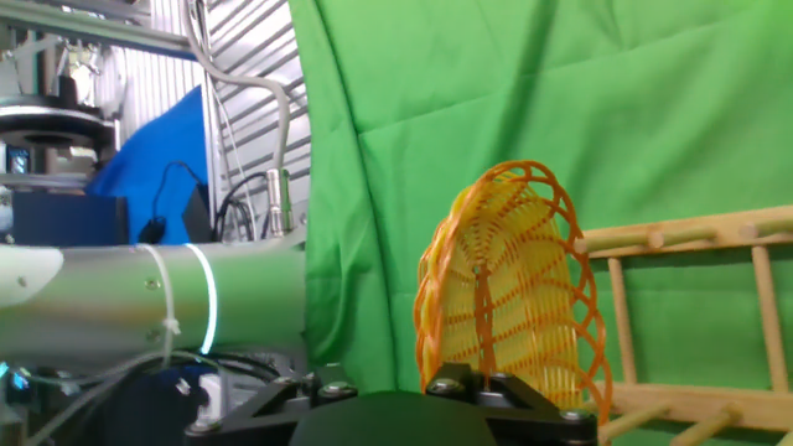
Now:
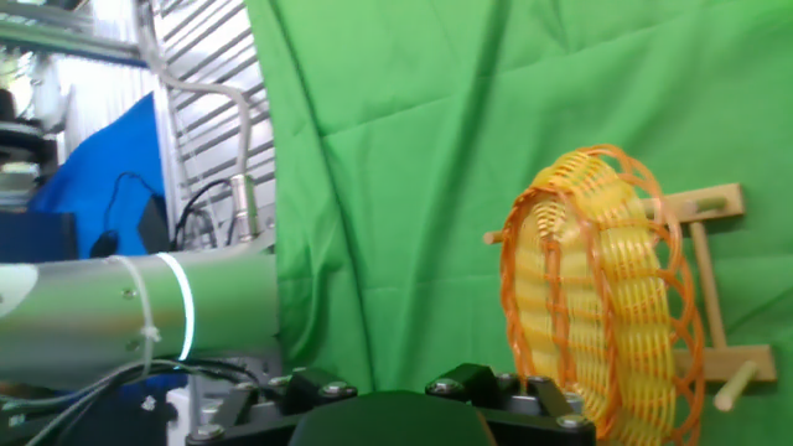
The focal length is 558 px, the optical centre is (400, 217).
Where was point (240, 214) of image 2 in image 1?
[274, 209]
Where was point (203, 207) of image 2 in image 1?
[242, 199]
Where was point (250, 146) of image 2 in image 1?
[288, 141]
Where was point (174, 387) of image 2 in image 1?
[207, 372]
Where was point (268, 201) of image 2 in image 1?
[302, 197]
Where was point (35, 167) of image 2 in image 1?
[93, 153]
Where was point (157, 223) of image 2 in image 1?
[201, 212]
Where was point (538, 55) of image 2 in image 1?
[588, 52]
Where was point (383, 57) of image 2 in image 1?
[424, 52]
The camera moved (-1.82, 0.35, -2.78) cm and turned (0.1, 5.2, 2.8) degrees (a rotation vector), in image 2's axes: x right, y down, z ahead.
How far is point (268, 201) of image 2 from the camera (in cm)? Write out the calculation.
In image 1: (302, 197)
Lens distortion: small
With the camera's turn undone = (302, 197) rotated by (-0.1, -5.2, -2.8) degrees = (248, 204)
Shift in x = 248 - 268 = -20 px
Pixels from centre = 248 - 400 = -152 px
Depth = (focal length * move right - pixels from centre * move ahead) / shift = (558 * (-1.82) - (-152) * (-2.78)) / (-20) = (-1015.56 - 422.56) / (-20) = -1438.12 / (-20) = 71.9 cm
